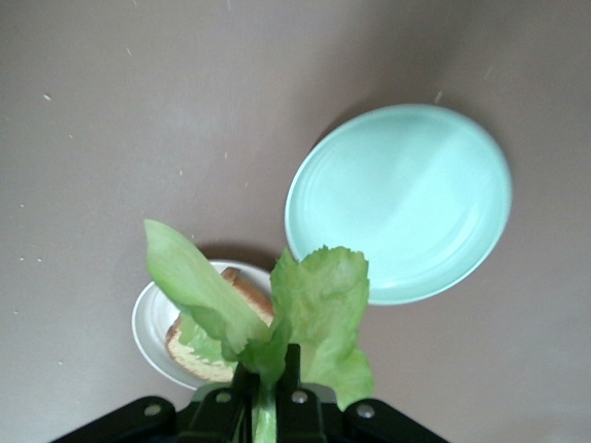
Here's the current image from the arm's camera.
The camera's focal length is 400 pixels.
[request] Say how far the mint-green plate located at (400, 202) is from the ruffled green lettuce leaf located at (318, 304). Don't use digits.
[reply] nine inches
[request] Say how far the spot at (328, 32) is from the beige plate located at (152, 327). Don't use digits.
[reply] fourteen inches
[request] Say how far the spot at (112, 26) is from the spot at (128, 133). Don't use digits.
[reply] three inches
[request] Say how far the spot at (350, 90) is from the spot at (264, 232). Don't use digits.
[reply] six inches
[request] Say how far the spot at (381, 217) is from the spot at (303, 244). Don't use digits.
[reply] three inches
